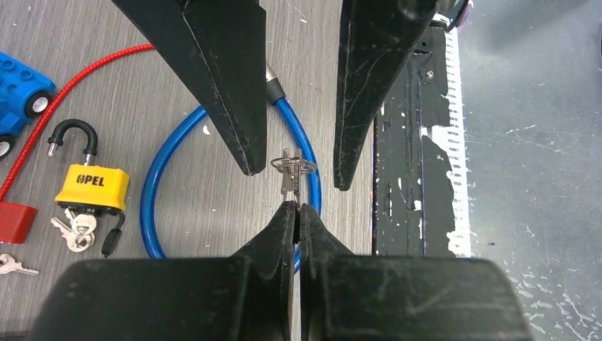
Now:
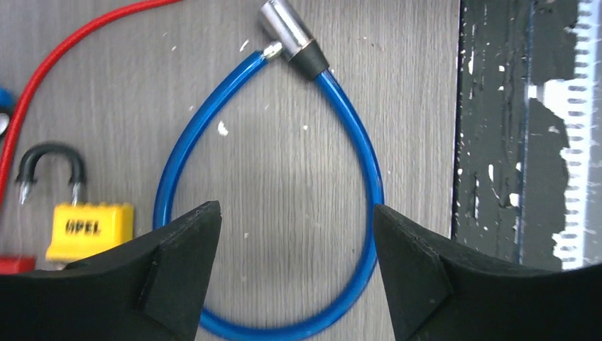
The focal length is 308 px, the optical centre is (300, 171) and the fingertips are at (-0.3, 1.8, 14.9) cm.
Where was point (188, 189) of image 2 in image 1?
[174, 169]
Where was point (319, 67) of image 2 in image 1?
[278, 95]
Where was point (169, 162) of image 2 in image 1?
[162, 147]
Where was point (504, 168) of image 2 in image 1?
[409, 181]
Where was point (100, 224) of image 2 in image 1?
[104, 180]
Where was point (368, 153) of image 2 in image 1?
[310, 158]
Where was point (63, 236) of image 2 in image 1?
[74, 184]
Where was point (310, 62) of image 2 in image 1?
[272, 92]
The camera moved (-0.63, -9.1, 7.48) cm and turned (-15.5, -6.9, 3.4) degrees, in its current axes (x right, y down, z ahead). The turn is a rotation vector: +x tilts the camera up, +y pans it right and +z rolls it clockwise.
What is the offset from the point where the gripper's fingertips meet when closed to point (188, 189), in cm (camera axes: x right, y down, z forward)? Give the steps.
Match in image 1: (174, 169)
Lens distortion: small
With the camera's turn undone = (174, 169) rotated by (15.5, 6.9, -3.4) degrees = (210, 92)
Shift in y = 92 − 189 = -97 px
Pixels from centre = 92 − 171 = -79 px
Depth = (focal length × move down − pixels from centre × move ahead) ÷ shift = (308 × (-9.1) − (-79) × 7.48) ÷ (-97) = (-2802.8 − (-590.92)) ÷ (-97) = -2211.88 ÷ (-97) = 22.8 cm
Right of the camera = (x − centre x) × depth ÷ focal length = (188 − 300) × 22.8 ÷ 308 = -8.3 cm
Down from the camera = (y − centre y) × depth ÷ focal length = (189 − 171) × 22.8 ÷ 308 = 1.3 cm
From the fingertips = (right, down, depth) − fingertips = (-8.3, 1.3, 22.8) − (-0.3, 1.8, 14.9) = (-8.0, -0.5, 7.9) cm
If I closed now, would that point be between the fingertips? no
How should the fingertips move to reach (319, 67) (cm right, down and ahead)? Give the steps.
Match in image 1: (278, 95)
Lens distortion: small
With the camera's turn undone = (278, 95) rotated by (15.5, 6.9, -3.4) degrees = (307, -1)
Shift in y = -1 − 67 = -68 px
Pixels from centre = -1 − 171 = -172 px
Depth = (focal length × move down − pixels from centre × move ahead) ÷ shift = (308 × (-9.1) − (-172) × 7.48) ÷ (-68) = (-2802.8 − (-1286.56)) ÷ (-68) = -1516.24 ÷ (-68) = 22.3 cm
Right of the camera = (x − centre x) × depth ÷ focal length = (319 − 300) × 22.3 ÷ 308 = 1.4 cm
Down from the camera = (y − centre y) × depth ÷ focal length = (67 − 171) × 22.3 ÷ 308 = -7.5 cm
From the fingertips = (right, down, depth) − fingertips = (1.4, -7.5, 22.3) − (-0.3, 1.8, 14.9) = (1.7, -9.3, 7.4) cm
If I closed now, would that point be between the fingertips? no
